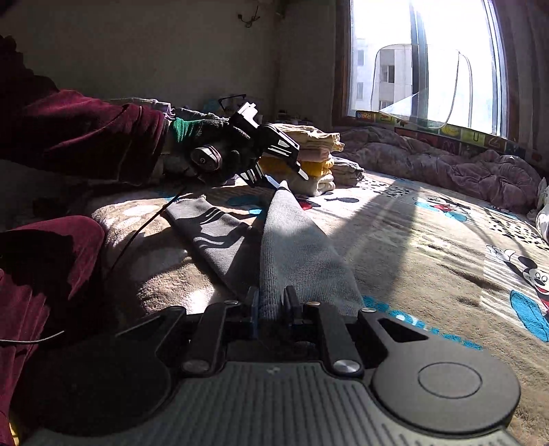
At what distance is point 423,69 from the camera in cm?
141.9

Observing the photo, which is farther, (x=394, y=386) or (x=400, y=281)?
(x=400, y=281)

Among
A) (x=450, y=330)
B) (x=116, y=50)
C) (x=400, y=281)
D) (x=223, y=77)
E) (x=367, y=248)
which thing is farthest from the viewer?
(x=223, y=77)

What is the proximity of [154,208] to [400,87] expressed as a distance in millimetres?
1989

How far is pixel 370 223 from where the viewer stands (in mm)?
504

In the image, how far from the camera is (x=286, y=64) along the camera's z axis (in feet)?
7.175

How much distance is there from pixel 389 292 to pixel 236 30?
252.6 cm

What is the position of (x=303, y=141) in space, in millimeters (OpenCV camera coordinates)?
(87, -246, 664)

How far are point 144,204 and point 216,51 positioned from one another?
1970 millimetres

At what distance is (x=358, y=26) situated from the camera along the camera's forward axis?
162.0cm

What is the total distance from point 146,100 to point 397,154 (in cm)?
144.7

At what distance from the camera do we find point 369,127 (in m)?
1.713

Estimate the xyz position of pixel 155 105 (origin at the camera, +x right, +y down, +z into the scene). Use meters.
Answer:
(-0.318, -0.347, 0.589)

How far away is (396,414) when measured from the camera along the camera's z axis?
0.038m

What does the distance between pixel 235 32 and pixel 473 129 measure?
2154 mm

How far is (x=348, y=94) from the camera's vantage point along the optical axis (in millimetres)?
1899

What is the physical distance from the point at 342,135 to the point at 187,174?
1.439 meters

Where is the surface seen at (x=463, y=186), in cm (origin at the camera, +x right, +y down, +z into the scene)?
(108.5, -25.8, 112.9)

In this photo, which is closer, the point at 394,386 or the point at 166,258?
the point at 394,386

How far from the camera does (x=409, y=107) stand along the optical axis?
1.564 metres

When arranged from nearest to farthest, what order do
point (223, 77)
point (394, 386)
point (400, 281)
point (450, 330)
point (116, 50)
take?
point (394, 386), point (450, 330), point (400, 281), point (116, 50), point (223, 77)

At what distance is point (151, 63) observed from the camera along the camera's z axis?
146.3 cm

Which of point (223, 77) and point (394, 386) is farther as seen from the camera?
point (223, 77)
